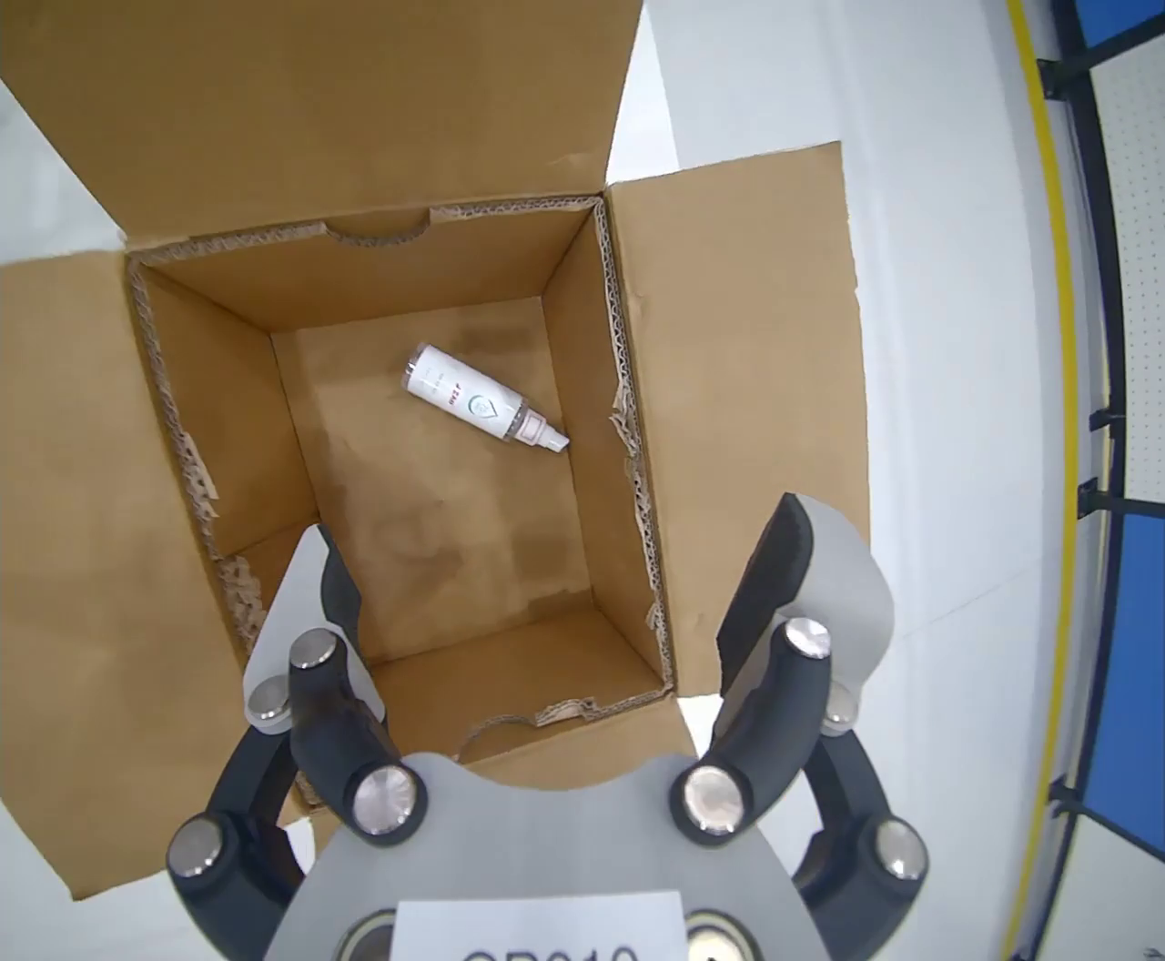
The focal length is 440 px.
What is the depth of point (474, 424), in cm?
35.0
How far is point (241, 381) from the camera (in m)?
0.278
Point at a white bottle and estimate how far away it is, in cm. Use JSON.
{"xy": [439, 379], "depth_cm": 32.9}
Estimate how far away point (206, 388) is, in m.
0.233
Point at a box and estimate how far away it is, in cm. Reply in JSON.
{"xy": [329, 188], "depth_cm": 19.3}
